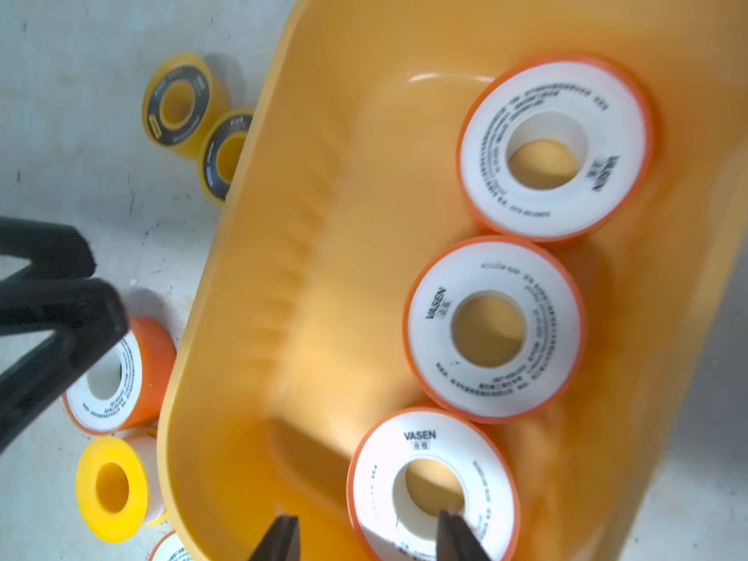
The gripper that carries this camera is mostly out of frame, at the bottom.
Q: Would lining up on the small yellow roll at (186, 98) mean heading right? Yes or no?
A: No.
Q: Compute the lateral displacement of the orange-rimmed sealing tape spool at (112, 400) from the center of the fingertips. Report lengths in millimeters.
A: Left: 143 mm.
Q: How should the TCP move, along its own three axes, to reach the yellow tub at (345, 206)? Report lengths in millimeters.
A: Left: 6 mm, up: 53 mm and forward: 136 mm.
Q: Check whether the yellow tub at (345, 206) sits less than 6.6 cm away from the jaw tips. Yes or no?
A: No.
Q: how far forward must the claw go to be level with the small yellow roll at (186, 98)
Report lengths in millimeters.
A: 198 mm.
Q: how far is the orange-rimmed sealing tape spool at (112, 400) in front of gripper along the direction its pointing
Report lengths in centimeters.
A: 11.2 cm.
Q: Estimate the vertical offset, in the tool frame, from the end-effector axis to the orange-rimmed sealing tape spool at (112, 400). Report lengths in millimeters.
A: Down: 46 mm.
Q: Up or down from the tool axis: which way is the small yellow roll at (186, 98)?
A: Up.
